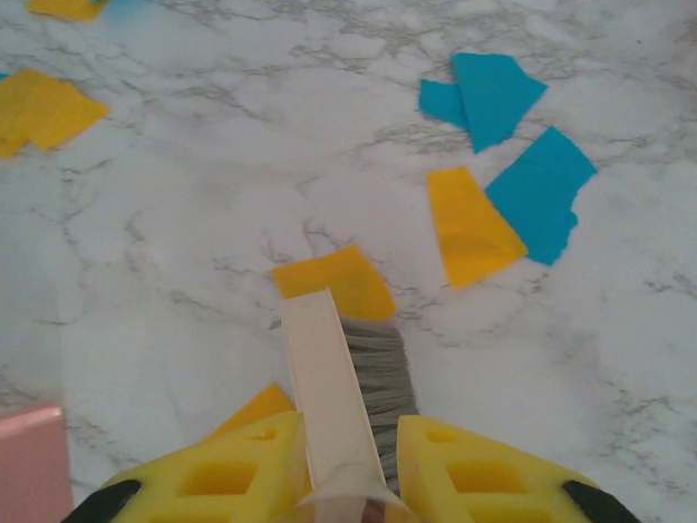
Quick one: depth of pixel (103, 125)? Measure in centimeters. 27.5
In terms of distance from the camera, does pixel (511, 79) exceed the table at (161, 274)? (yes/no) Yes.
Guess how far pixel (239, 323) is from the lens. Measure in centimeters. 23.8
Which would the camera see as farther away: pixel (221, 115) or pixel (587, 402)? pixel (221, 115)
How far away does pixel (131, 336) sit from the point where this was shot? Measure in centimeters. 23.1
